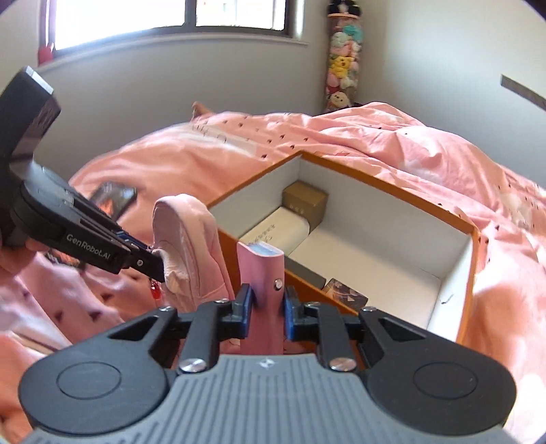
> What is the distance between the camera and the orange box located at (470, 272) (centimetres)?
21.9 centimeters
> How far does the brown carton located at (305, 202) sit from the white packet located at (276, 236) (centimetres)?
7.0 centimeters
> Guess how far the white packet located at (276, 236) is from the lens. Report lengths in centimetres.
36.4 centimeters
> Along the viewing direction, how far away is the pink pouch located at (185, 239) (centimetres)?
15.8 centimeters
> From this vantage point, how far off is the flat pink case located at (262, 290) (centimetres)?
12.7 centimeters
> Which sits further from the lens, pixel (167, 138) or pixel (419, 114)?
Pixel (419, 114)
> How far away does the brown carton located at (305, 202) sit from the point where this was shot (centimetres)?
38.1 centimeters
